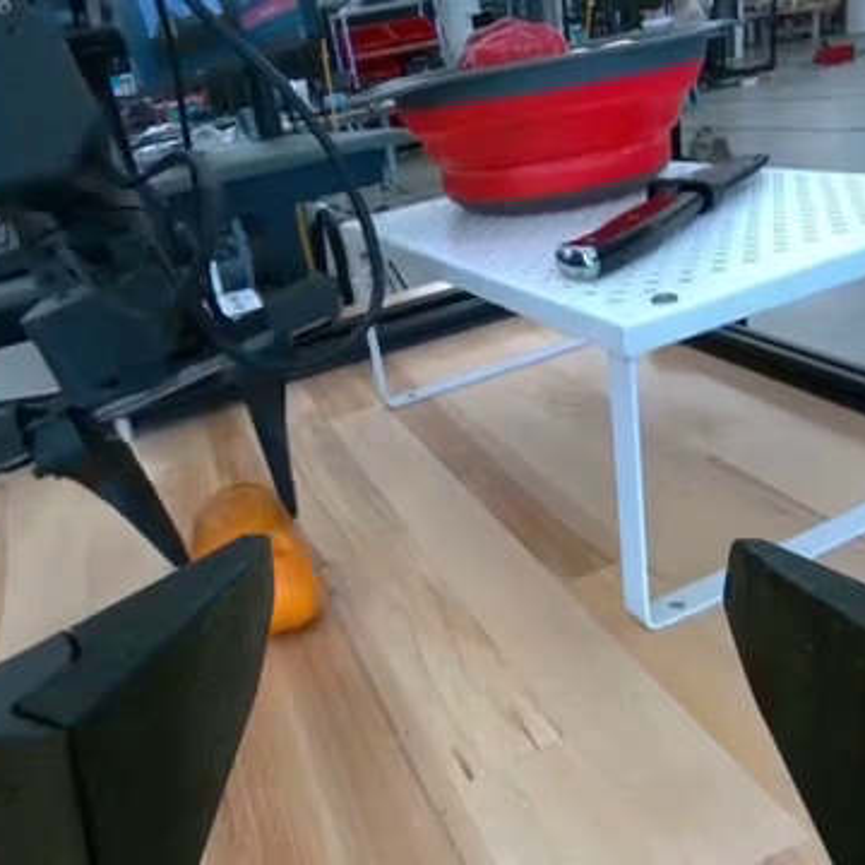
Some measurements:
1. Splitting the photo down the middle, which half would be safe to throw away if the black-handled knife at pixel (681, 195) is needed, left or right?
left
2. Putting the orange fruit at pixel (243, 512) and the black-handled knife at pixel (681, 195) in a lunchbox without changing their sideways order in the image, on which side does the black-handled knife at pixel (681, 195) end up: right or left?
right
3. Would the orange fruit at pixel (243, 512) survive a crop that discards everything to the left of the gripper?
no
